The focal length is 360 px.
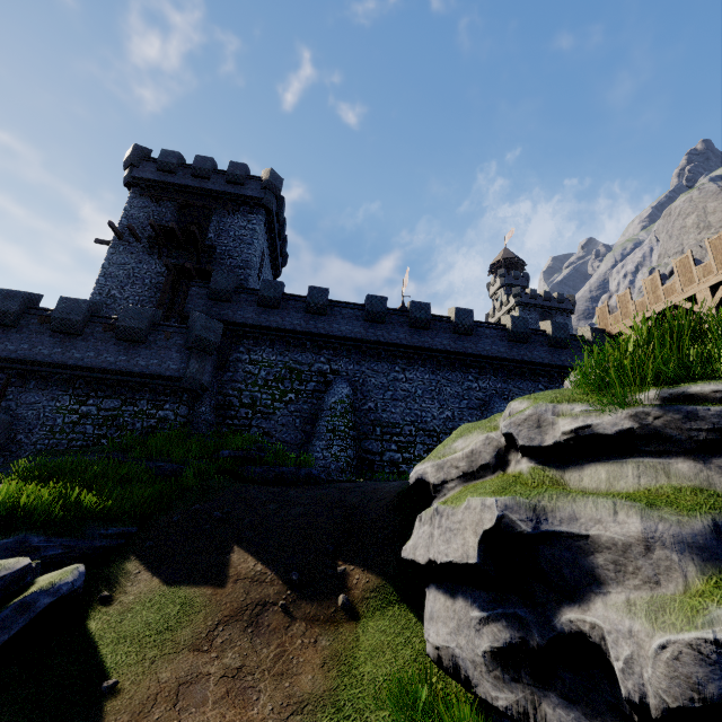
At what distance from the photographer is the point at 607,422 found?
15.8ft

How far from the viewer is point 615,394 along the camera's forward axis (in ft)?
15.6

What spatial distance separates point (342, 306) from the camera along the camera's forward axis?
2375cm

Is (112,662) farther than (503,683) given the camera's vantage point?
Yes

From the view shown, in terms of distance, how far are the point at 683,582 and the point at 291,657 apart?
6751 mm

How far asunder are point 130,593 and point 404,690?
6.14m

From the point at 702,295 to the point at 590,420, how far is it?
21.4 metres

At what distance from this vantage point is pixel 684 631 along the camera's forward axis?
3.15 metres

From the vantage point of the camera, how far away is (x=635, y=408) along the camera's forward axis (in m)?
4.66

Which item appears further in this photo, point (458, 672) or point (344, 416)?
point (344, 416)

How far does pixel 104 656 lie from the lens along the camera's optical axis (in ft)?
20.8

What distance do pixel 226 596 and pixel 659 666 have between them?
8.00 meters

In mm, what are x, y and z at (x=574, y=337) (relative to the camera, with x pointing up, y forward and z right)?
(1646, 25688, 15212)

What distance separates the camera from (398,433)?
870 inches

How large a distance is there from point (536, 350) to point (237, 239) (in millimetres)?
22981

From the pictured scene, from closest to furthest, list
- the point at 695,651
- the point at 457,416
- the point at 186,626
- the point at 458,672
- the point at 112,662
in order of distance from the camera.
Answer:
the point at 695,651 < the point at 458,672 < the point at 112,662 < the point at 186,626 < the point at 457,416

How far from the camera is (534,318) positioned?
202 ft

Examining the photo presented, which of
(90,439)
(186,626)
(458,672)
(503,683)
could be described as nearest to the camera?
(503,683)

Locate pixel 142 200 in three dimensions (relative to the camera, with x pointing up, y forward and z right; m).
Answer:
(11.97, 26.88, -16.25)

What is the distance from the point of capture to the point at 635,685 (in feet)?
10.9

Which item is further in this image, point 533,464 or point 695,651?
point 533,464

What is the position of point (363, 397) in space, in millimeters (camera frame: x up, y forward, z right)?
(-2287, 22516, 176)

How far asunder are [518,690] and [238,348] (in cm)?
2089
